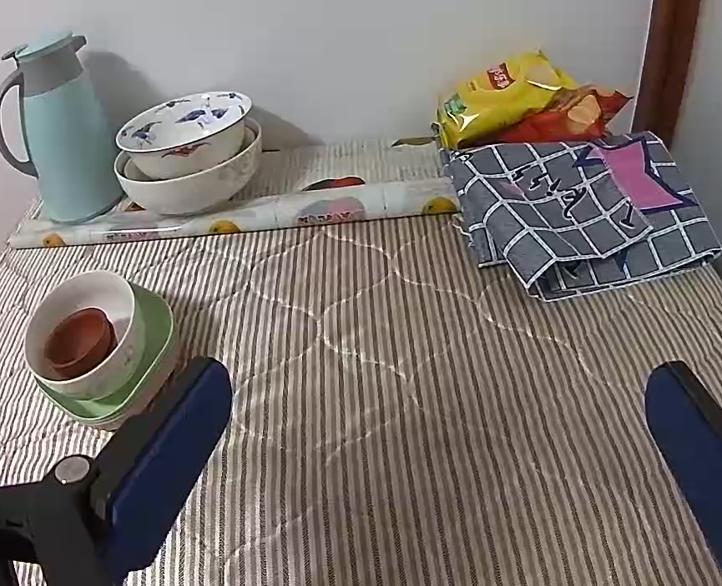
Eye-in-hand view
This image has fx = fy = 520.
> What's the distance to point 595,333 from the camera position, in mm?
435 mm.
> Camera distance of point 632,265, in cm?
47.6 cm.
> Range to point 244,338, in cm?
47.3 cm.
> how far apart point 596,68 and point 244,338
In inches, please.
24.1 in.
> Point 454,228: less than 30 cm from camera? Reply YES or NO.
NO.
